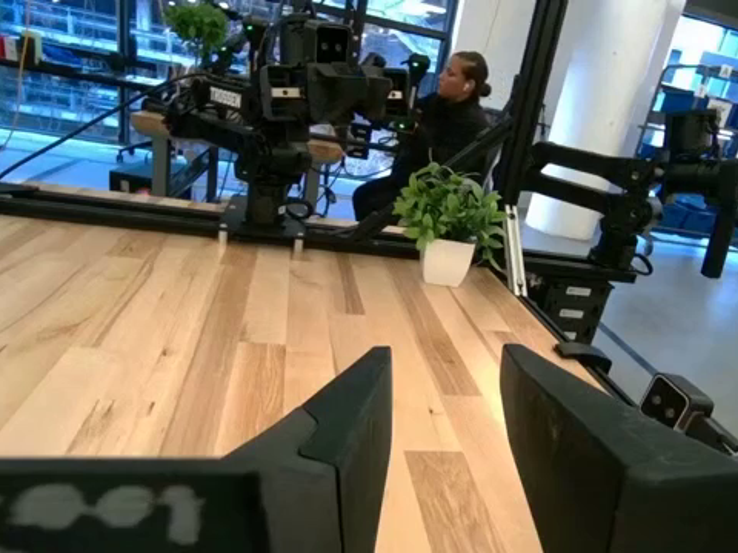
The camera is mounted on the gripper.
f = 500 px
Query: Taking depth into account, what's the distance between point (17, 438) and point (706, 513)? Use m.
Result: 0.390 metres
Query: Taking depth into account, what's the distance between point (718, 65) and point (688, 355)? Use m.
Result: 2.822 metres
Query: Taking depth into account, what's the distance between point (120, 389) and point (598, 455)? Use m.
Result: 0.396 metres
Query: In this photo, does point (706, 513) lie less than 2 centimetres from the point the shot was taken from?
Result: no
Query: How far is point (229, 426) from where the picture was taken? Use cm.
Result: 36.5 centimetres
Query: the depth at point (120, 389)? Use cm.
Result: 38.8 centimetres
